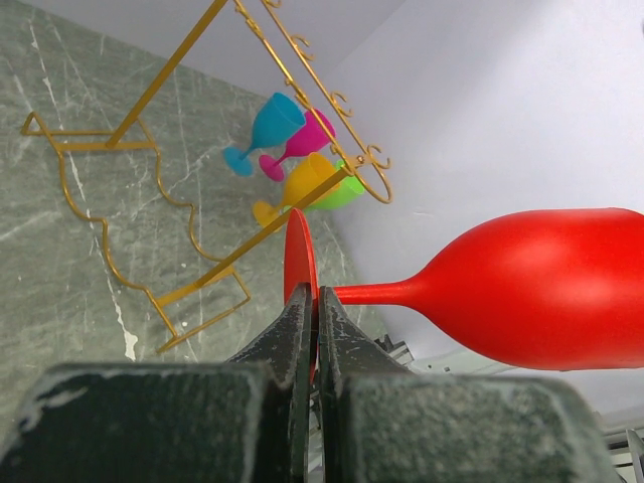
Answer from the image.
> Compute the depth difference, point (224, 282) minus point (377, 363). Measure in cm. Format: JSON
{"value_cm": 55.9}
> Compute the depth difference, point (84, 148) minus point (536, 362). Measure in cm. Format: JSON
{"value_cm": 38.5}
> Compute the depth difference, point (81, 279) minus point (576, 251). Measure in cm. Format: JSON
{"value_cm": 30.9}
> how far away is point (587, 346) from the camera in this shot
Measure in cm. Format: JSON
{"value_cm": 16.4}
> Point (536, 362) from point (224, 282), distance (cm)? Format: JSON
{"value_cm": 52.7}
